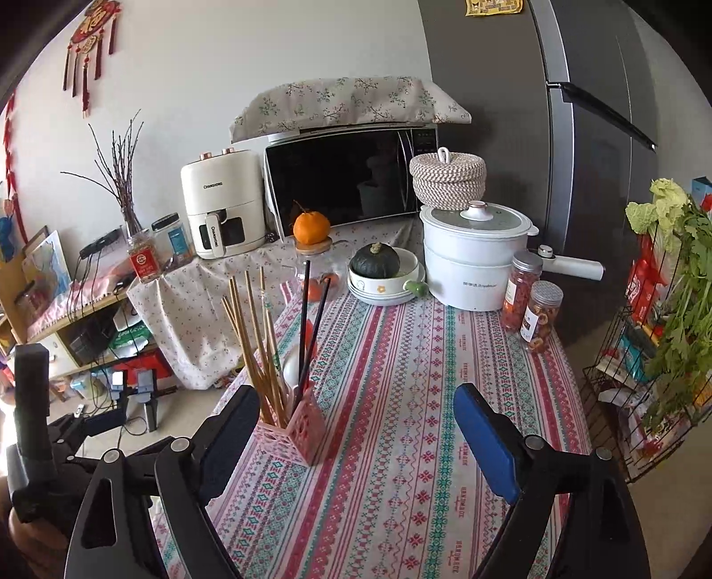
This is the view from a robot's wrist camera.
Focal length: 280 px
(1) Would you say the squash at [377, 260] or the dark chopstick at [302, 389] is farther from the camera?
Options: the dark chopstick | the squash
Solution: the squash
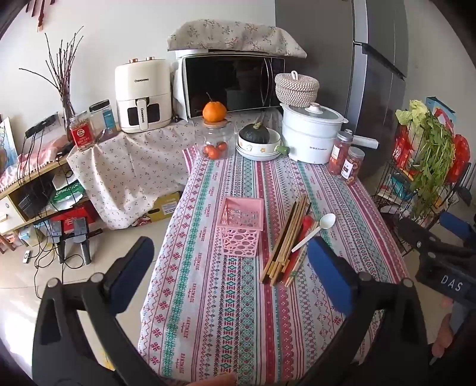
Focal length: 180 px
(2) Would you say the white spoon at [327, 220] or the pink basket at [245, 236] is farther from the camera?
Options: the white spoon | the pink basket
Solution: the white spoon
